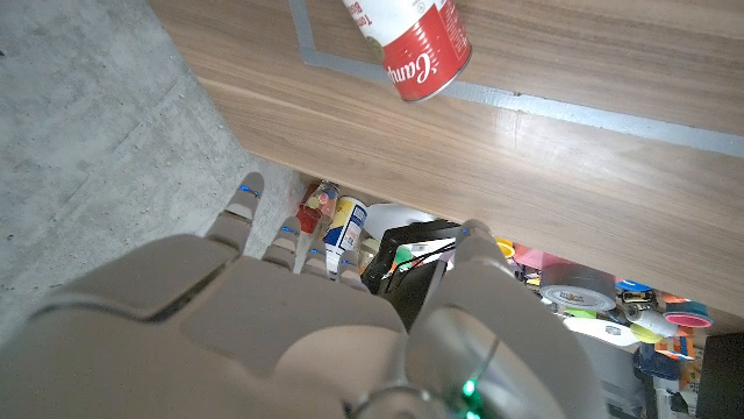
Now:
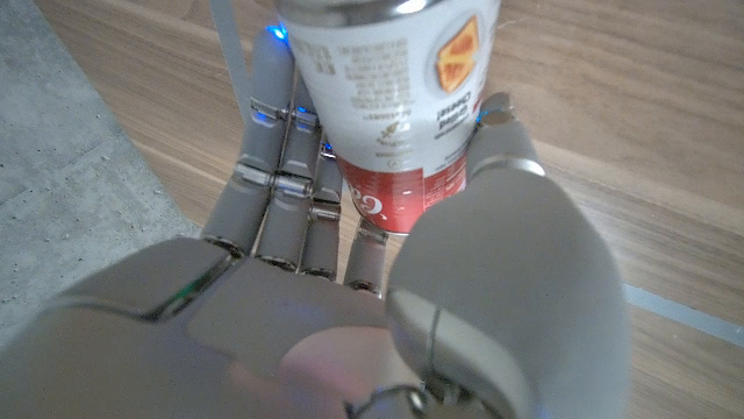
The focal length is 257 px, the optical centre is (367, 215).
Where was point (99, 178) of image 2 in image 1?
[180, 114]
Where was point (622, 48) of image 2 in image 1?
out of view
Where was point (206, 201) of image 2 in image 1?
[263, 127]
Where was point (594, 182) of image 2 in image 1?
[600, 14]
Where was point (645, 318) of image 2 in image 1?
[651, 148]
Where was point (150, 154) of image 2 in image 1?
[213, 88]
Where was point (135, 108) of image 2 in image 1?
[201, 43]
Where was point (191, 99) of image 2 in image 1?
[250, 20]
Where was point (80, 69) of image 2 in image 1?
[153, 13]
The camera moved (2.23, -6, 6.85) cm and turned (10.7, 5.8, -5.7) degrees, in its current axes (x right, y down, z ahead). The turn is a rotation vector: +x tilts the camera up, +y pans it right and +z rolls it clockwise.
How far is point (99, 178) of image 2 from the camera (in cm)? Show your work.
Same point in image 1: (180, 114)
Lens distortion: small, but non-square pixels can throw off triangulation
Depth by eye ≈ 33.9 cm
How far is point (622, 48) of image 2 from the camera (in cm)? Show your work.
Same point in image 1: out of view, so can't triangulate
Depth by eye ≈ 11.1 cm
